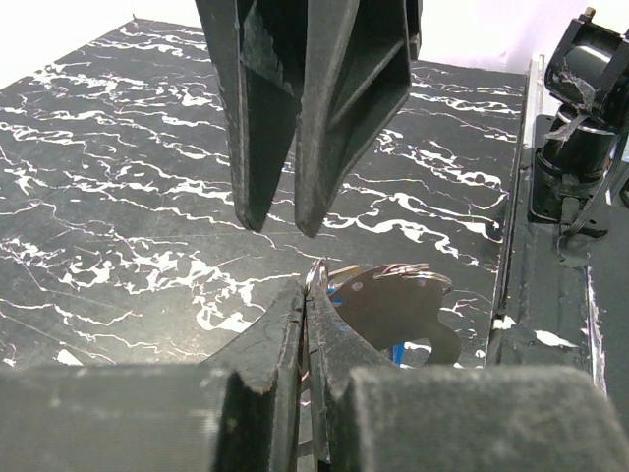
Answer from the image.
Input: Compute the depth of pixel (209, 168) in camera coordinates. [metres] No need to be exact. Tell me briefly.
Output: From where the picture was taken, pixel (209, 168) is about 0.47 metres away.
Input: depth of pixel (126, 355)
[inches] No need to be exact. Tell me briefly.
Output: Looking through the camera, pixel (126, 355) is about 12 inches away.
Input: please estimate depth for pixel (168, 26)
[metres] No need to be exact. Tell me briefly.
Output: Pixel (168, 26) sits 0.78 metres from the camera.
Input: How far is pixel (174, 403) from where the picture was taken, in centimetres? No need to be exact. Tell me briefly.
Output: Measured from the camera, pixel (174, 403) is 3 centimetres away.
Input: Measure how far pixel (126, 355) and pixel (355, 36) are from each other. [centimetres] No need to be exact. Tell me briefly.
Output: In the real scene, pixel (126, 355) and pixel (355, 36) are separated by 27 centimetres, point to point.
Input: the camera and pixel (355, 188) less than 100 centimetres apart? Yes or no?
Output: Yes
